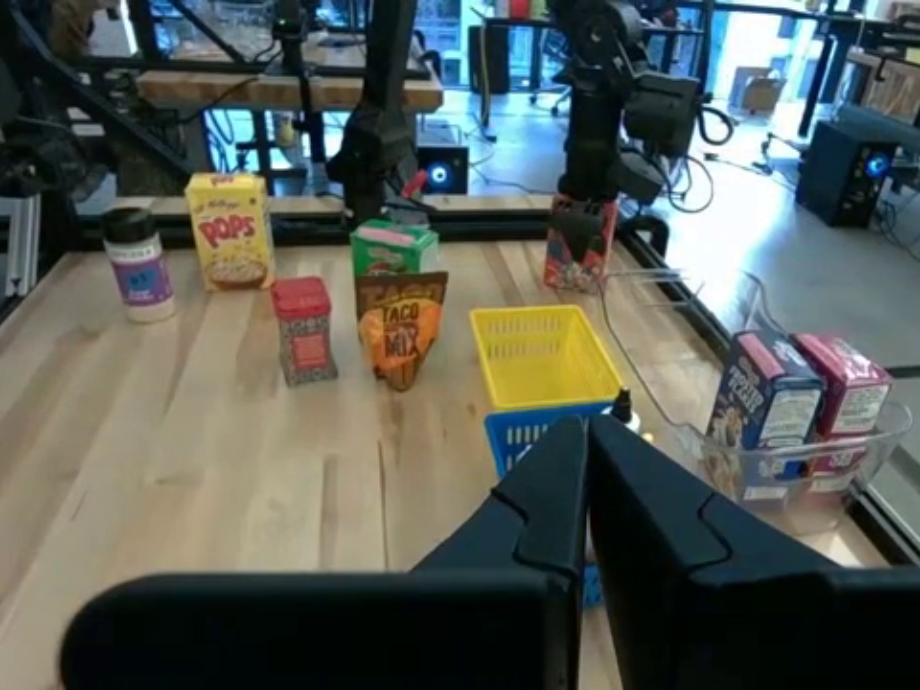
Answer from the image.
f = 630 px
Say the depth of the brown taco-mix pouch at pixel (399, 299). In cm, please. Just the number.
54.5
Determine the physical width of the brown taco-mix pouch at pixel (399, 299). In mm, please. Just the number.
68
